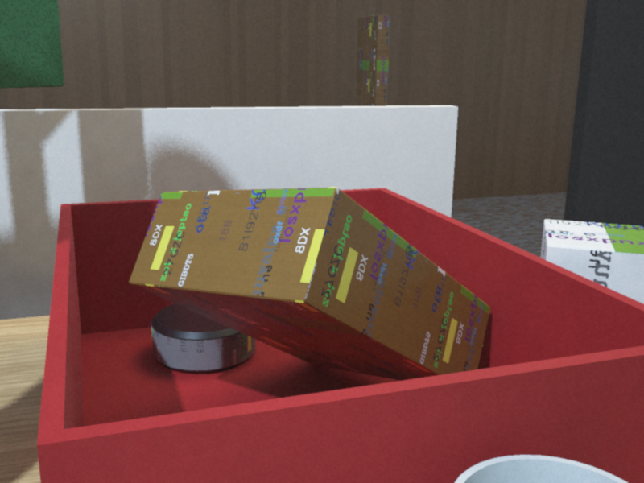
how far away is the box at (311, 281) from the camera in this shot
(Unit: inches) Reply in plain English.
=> Looking through the camera, the box at (311, 281) is about 13.7 inches away.
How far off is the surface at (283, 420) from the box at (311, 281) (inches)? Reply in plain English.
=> Going straight from the box at (311, 281) to the surface at (283, 420) covers 3.8 inches.
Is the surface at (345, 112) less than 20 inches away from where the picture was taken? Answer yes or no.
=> no
